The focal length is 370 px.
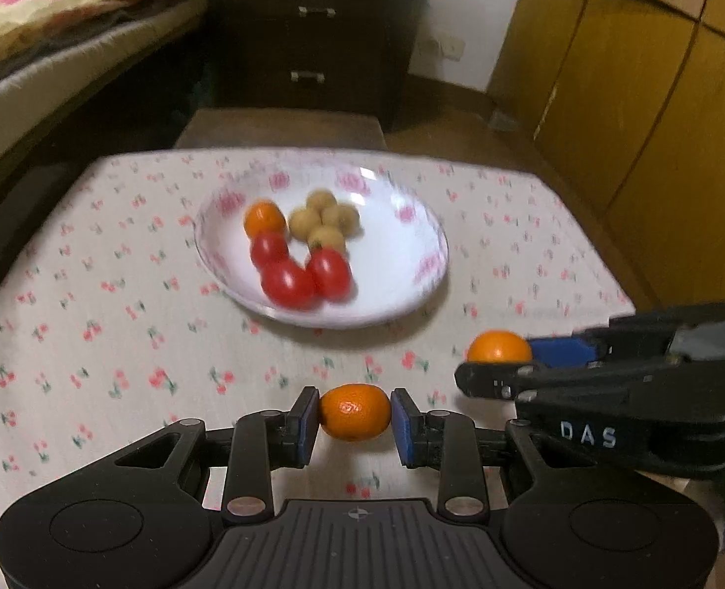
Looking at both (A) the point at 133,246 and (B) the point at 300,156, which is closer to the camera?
(A) the point at 133,246

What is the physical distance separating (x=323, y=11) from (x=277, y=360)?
0.955m

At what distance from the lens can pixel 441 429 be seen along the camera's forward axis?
0.349ft

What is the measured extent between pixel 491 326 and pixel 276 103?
0.955m

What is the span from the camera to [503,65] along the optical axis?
116.7 centimetres

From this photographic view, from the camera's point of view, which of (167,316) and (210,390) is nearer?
(210,390)

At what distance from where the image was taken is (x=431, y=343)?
0.831 ft

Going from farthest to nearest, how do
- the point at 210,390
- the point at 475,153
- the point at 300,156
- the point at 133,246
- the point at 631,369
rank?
the point at 475,153 > the point at 300,156 > the point at 133,246 > the point at 210,390 > the point at 631,369

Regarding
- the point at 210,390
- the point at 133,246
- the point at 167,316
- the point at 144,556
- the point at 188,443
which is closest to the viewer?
the point at 144,556

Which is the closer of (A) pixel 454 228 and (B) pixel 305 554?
(B) pixel 305 554

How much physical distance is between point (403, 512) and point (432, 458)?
4.6 centimetres

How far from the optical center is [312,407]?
0.419ft

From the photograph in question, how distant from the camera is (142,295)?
0.231 metres

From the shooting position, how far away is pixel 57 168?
0.275m

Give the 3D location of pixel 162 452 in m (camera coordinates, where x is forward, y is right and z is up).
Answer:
(0.080, -0.052, -0.041)

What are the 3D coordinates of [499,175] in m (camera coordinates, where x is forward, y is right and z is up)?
(0.437, 0.176, 0.155)

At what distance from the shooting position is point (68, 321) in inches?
7.88

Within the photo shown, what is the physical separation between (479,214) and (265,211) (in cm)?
22.6

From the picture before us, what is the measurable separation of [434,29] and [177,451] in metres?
1.528

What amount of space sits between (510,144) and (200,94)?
40.96 inches

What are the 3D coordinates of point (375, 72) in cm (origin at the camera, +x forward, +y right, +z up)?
(91.9, 3.9, 63.4)

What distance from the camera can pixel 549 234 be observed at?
37.7 cm

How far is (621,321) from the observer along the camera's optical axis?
0.164m
